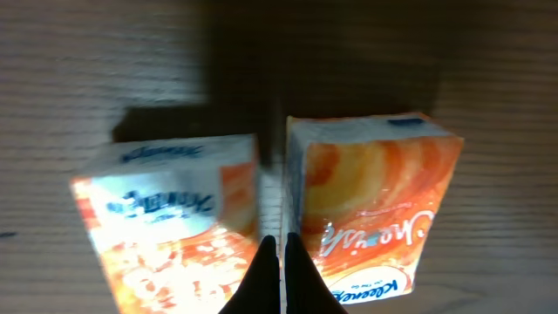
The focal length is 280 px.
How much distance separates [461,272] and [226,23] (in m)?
0.17

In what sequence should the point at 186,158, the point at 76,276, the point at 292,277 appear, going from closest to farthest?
the point at 292,277 → the point at 186,158 → the point at 76,276

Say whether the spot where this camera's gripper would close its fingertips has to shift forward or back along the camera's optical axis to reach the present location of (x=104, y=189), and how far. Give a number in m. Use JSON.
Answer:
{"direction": "back", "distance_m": 0.018}

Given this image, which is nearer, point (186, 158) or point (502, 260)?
point (186, 158)

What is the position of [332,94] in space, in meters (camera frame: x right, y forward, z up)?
(0.020, 0.101, 0.022)

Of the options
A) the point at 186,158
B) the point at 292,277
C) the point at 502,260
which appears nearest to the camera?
the point at 292,277

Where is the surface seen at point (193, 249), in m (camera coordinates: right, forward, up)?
(-0.026, 0.088, -0.029)

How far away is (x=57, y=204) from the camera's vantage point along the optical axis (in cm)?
10.9

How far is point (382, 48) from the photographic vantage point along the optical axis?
0.10m

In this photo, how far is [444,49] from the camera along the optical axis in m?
0.10

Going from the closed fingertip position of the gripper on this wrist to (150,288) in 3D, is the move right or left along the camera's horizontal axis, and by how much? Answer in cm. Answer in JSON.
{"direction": "left", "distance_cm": 4.2}

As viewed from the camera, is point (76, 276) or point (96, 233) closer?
point (96, 233)

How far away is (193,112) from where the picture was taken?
99 millimetres

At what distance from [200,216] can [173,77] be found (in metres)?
0.05

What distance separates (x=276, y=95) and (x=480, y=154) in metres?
0.09

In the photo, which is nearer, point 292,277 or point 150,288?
point 292,277

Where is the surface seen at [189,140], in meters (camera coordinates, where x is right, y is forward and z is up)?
(-0.031, 0.100, 0.005)

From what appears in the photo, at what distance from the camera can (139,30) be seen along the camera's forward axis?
86 mm

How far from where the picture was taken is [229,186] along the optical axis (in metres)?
0.08

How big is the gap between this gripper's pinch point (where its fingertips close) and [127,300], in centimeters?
5.2

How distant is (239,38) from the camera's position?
0.295 ft

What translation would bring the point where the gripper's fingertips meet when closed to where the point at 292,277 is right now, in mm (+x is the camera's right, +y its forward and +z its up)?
(4, -30, 7)

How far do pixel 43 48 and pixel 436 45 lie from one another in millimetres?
127

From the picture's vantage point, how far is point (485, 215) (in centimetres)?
13.5

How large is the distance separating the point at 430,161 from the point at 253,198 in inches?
2.16

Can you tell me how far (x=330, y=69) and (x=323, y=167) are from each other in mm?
37

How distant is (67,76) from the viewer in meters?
0.09
